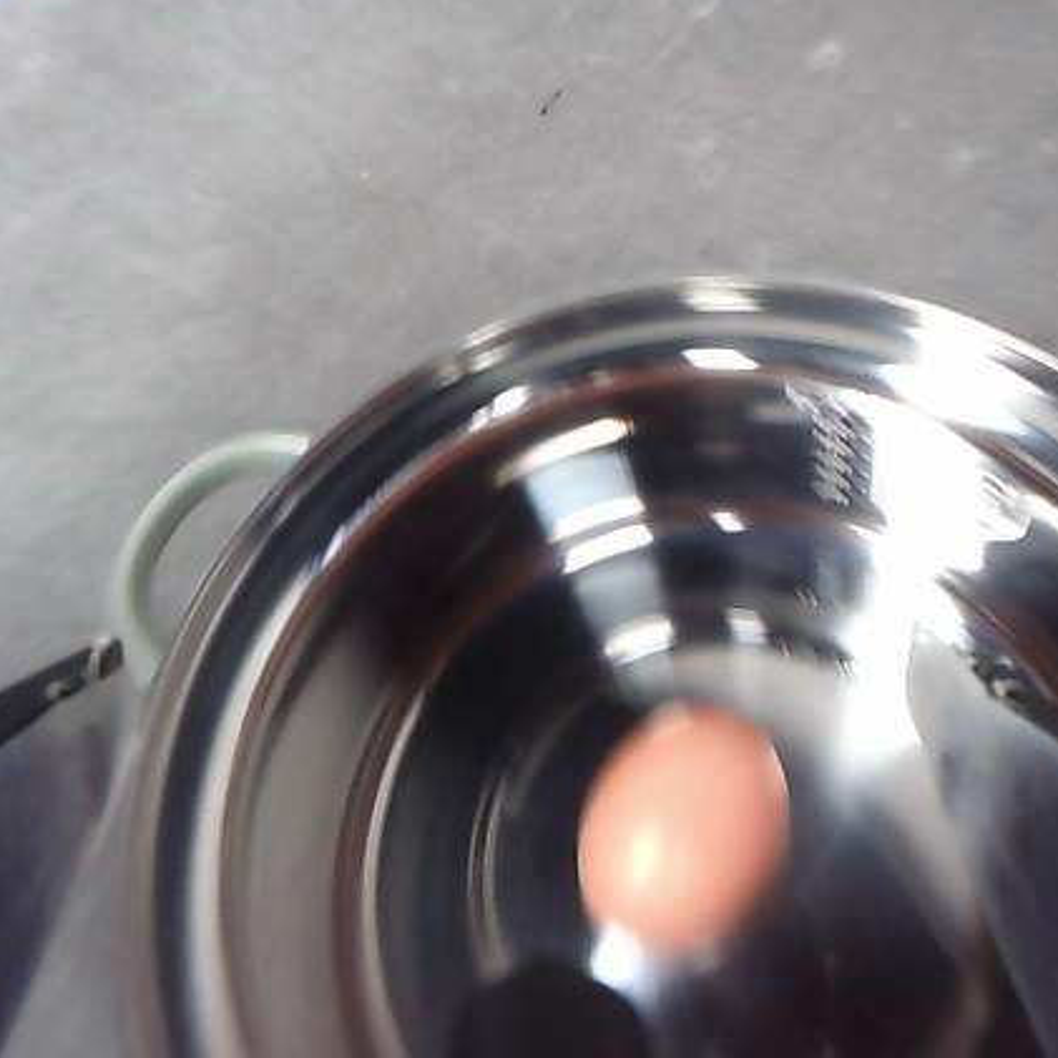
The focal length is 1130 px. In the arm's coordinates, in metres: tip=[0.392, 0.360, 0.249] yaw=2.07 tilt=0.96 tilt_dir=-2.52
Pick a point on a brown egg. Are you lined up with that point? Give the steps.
Brown egg: pixel (684, 828)
Going straight down, the gripper lands at: (636, 924)
Gap right in the image ≈ 0.012 m
Gap up in the image ≈ 0.018 m
Image right, in the arm's axes = (cos(yaw), sin(yaw)) = (cos(2.07), sin(2.07)) = (-0.479, 0.878)
Image up, in the arm's axes = (-sin(yaw), cos(yaw)) = (-0.878, -0.479)
Move = gap right · image right + gap up · image up = 0.012 · (-0.479, 0.878) + 0.018 · (-0.878, -0.479) = (-0.022, 0.002) m
New position = tip + move = (0.392, 0.360) + (-0.022, 0.002) = (0.370, 0.362) m
Distance to move = √((-0.022)² + 0.002²) = 0.022 m
Lined up (within 0.02 m)? 0.022 ≥ 0.02, so no
